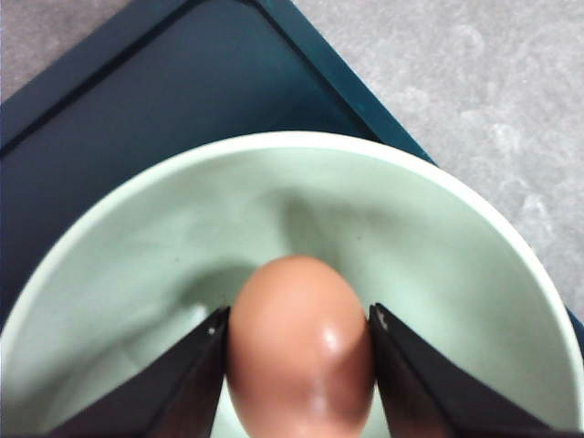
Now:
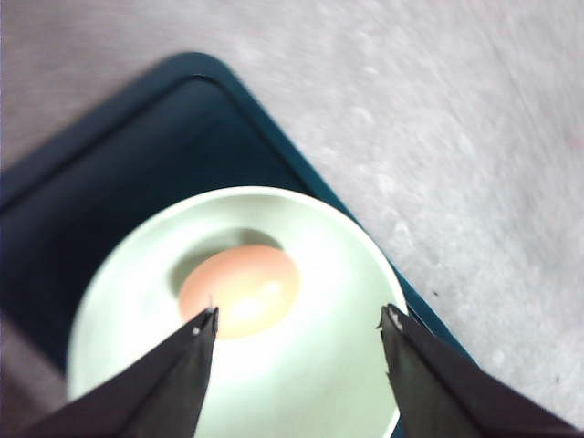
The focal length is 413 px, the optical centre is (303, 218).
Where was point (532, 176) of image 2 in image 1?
out of view
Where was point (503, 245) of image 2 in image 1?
out of view
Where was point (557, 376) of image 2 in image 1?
out of view
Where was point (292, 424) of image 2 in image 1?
out of view
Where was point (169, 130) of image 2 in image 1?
[183, 70]
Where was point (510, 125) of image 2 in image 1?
out of view
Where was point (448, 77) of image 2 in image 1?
out of view
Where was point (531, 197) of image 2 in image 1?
out of view
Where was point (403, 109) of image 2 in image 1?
[532, 24]
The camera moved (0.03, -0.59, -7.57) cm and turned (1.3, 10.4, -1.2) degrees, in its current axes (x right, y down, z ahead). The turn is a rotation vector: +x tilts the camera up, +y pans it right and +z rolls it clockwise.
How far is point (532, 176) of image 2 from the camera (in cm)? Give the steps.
Match in image 1: out of view, so can't triangulate
Depth ≈ 29.2 cm
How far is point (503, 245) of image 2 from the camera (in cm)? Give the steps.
Match in image 1: out of view, so can't triangulate
Depth ≈ 28.0 cm
